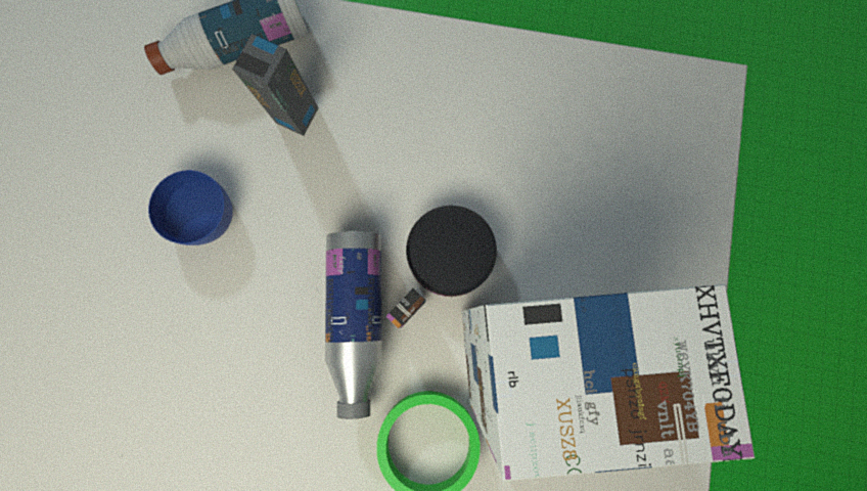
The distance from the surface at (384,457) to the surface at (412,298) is 145 mm.
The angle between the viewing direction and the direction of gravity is 8°.
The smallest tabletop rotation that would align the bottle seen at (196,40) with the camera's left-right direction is 22°.
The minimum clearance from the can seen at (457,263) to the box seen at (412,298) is 8 mm.
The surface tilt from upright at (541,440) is 90°.
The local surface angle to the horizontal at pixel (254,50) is 0°.
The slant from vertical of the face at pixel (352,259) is 84°.
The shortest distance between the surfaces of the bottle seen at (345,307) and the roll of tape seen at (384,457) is 13 mm.
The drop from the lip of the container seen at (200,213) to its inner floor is 25 mm.
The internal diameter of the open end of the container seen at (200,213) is 69 mm.
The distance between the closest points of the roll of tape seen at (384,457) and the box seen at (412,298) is 63 mm.
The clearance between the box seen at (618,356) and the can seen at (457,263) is 15 mm.
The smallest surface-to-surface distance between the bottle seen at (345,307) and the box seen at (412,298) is 6 mm.
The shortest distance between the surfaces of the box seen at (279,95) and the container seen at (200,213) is 82 mm.
